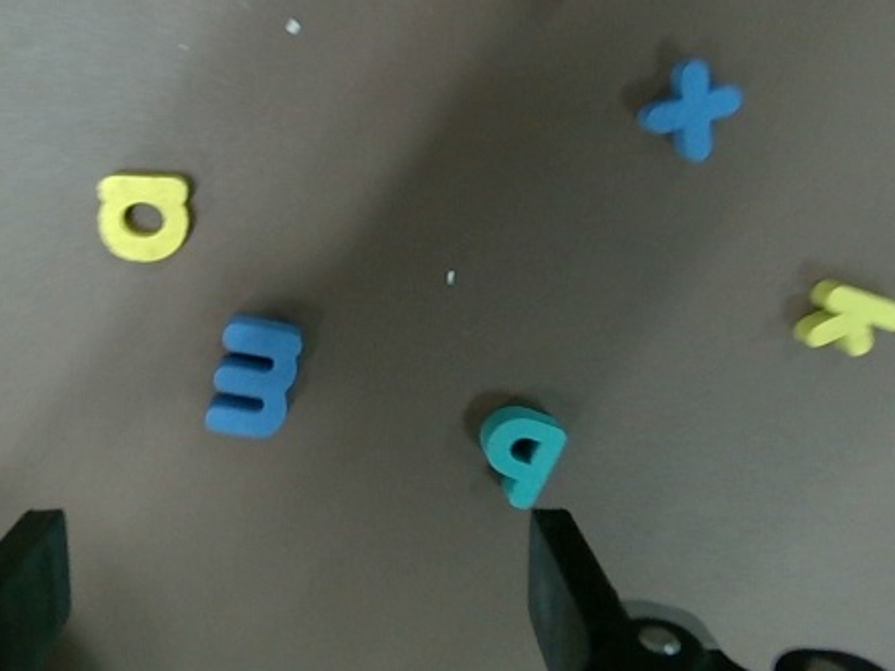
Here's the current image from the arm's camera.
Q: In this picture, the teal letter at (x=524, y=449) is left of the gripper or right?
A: Right.
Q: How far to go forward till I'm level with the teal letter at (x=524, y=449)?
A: Roughly 9.5 cm.
